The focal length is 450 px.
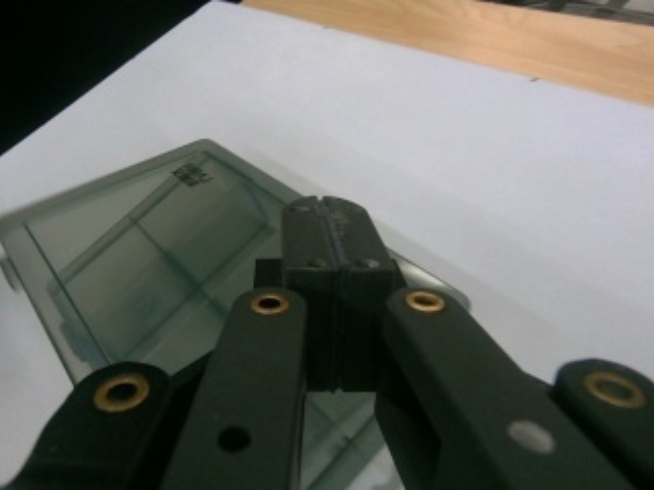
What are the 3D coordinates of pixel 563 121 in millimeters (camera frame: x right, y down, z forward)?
(140, -74, 276)

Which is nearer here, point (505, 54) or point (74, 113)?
point (505, 54)

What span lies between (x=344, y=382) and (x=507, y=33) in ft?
1.23

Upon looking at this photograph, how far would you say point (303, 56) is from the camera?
396 millimetres

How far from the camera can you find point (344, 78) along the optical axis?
361 millimetres

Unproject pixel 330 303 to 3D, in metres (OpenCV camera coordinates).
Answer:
(0.000, 0.011, 0.084)

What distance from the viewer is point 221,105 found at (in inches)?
15.22

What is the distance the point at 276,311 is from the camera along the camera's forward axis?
0.244 feet

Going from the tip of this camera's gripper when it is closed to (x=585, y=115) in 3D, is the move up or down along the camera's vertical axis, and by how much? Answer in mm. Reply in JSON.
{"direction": "up", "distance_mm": 83}

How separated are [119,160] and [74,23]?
0.33 meters

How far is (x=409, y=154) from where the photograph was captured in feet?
0.96

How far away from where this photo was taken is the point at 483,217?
0.25 m

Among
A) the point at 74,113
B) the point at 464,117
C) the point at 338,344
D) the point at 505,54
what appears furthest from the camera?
the point at 74,113

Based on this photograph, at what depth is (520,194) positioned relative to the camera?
10.02 inches

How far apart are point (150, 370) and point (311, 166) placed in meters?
0.26

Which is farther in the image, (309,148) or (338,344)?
(309,148)

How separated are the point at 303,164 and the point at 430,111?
0.309ft

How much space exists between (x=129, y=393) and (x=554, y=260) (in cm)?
21.8

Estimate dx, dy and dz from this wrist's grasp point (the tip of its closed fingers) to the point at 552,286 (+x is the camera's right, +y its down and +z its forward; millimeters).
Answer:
(108, 13, 108)

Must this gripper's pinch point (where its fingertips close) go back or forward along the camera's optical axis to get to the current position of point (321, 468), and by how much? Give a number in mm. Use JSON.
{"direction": "forward", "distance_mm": 55}

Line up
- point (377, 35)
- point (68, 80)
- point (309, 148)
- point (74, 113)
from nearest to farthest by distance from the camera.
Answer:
point (309, 148), point (377, 35), point (74, 113), point (68, 80)

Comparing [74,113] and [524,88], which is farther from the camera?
[74,113]

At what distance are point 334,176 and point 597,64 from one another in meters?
0.20

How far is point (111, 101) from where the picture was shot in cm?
45.0

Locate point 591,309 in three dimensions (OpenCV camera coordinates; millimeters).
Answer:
(118, 29, 210)

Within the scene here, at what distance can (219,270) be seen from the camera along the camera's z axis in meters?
0.26

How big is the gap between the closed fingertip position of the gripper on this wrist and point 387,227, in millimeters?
156
